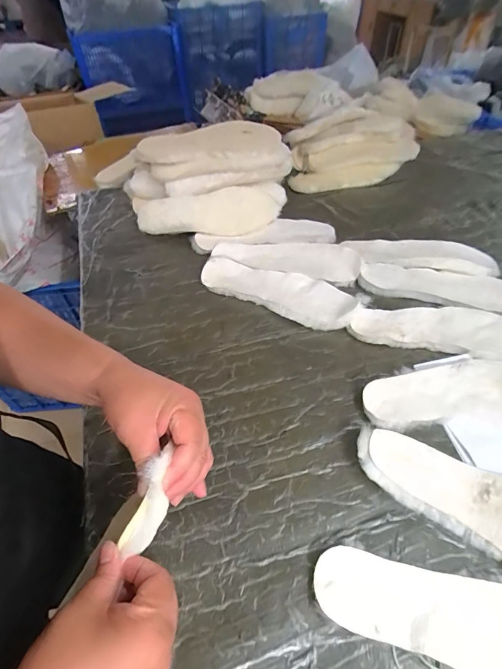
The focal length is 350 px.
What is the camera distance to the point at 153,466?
279 mm

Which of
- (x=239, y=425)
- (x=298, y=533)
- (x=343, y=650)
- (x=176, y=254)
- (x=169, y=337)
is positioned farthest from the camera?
(x=176, y=254)

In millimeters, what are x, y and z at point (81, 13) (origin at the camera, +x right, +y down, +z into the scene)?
(-947, -1792, 1976)

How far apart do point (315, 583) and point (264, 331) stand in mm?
334

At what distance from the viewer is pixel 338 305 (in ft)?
1.838

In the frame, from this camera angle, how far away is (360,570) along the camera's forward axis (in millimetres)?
337

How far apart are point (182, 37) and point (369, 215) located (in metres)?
2.122

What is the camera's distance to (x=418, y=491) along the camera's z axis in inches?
15.39

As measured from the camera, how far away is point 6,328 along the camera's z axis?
1.050 feet

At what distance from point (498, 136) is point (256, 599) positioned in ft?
4.254

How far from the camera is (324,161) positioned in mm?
854

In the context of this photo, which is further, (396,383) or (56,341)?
(396,383)

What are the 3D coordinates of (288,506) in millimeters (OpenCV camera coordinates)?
(42, 192, 395)

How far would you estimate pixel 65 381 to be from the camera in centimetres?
32.7

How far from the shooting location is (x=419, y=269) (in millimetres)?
633

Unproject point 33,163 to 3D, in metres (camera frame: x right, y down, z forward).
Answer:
(-0.552, -0.434, 0.900)

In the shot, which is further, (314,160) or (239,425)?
(314,160)

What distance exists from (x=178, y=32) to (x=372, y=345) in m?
2.529

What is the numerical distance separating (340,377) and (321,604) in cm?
26.7

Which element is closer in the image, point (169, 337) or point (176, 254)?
point (169, 337)

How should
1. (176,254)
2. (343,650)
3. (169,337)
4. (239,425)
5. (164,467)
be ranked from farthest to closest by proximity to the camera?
(176,254) > (169,337) > (239,425) > (343,650) > (164,467)

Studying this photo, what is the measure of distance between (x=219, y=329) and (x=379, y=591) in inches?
14.99

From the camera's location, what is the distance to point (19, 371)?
323 mm
